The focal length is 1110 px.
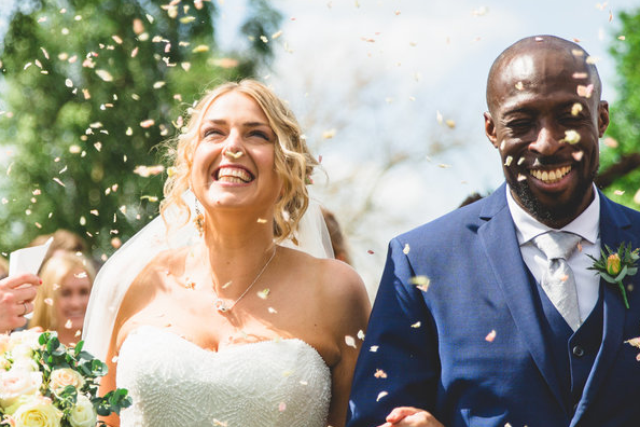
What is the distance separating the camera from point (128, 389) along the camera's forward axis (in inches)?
160

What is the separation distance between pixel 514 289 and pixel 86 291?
3.77m

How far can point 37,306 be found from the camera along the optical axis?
20.8ft

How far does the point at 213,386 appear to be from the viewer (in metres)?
4.02

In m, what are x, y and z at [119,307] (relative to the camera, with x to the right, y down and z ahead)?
(-0.81, 0.38, 4.46)

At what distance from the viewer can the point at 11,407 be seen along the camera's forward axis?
3730 millimetres

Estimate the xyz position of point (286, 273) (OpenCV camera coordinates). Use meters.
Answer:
(-0.14, 0.24, 4.42)

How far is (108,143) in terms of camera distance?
19.5 metres

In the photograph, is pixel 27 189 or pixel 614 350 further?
pixel 27 189

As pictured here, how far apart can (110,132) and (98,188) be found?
3.48 ft

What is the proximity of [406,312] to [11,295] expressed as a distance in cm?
172

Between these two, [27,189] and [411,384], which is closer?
[411,384]

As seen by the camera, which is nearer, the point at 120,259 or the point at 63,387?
the point at 63,387

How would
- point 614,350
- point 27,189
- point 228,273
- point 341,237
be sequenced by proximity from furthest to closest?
point 27,189 → point 341,237 → point 228,273 → point 614,350

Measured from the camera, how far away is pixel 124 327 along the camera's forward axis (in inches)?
170

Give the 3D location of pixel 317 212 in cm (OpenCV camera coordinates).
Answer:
(-1, 0, 499)

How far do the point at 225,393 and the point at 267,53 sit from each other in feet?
64.3

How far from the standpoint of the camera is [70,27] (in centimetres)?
2064

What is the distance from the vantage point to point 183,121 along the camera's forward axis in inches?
196

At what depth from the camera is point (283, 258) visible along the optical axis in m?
4.48

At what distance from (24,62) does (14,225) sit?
3406 millimetres

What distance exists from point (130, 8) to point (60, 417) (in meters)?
18.4

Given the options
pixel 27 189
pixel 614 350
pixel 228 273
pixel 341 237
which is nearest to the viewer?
pixel 614 350
